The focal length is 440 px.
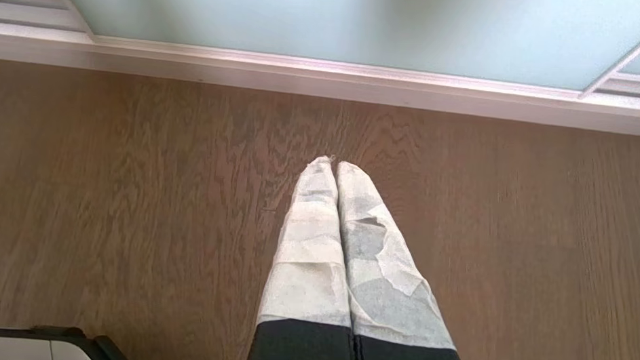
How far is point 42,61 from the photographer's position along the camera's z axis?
2.571ft

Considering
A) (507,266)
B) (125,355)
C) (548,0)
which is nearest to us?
(548,0)

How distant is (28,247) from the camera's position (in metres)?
0.686

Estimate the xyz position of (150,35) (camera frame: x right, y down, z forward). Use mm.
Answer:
(-277, -235, 705)

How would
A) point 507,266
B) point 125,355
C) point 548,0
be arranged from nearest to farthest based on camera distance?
point 548,0 < point 125,355 < point 507,266

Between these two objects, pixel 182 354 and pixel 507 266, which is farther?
pixel 507 266

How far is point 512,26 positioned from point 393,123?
9.79 inches

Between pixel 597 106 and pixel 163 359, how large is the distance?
0.808 meters

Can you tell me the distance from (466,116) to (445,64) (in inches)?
5.63

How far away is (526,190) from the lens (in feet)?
2.526

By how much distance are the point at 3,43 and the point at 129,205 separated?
0.378 meters

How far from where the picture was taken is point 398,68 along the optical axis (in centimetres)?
72.5

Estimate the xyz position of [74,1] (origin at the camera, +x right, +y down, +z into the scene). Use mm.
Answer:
(-369, -270, 644)

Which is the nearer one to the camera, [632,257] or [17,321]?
[17,321]

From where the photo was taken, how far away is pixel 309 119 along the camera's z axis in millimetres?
787

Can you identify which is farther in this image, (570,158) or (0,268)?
(570,158)

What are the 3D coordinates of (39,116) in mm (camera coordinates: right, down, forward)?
(-505, -115, 759)

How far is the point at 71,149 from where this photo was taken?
743mm

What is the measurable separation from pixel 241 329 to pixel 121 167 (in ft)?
1.137

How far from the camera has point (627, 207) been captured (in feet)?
2.545

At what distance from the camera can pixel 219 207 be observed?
0.727m

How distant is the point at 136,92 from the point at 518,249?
2.359 feet

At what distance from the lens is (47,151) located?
0.739 m
